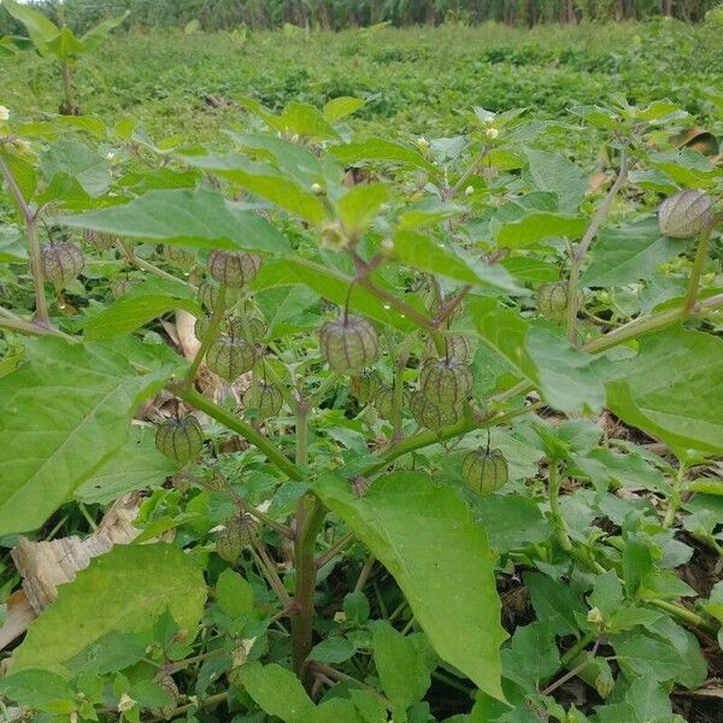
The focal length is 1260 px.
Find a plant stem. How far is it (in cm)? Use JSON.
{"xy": [587, 245], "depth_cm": 61.0}
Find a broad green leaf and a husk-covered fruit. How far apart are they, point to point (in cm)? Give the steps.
Broad green leaf: pixel (186, 222), depth: about 45.1 cm
Husk-covered fruit: pixel (350, 344), depth: about 51.1 cm
Gap across the image: about 7.2 cm
Depth gap = 51.1 - 45.1 = 6.0 cm
Total distance = sqrt(gap across the image^2 + depth gap^2) = sqrt(7.2^2 + 6.0^2) = 9.4 cm
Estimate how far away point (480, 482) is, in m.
0.643
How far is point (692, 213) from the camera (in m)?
0.581
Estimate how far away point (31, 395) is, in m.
0.508
